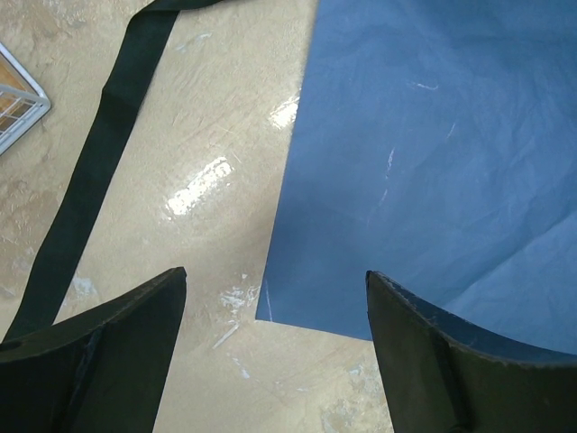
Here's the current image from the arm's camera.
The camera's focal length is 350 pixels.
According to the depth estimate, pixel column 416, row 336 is 9 cm from the camera.
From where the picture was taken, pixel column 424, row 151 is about 24 cm away.
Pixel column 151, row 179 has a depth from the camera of 23 cm.
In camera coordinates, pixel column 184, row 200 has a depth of 24 cm.
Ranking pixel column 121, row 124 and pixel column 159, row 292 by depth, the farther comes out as pixel column 121, row 124.
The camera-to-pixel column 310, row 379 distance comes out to 26 cm.
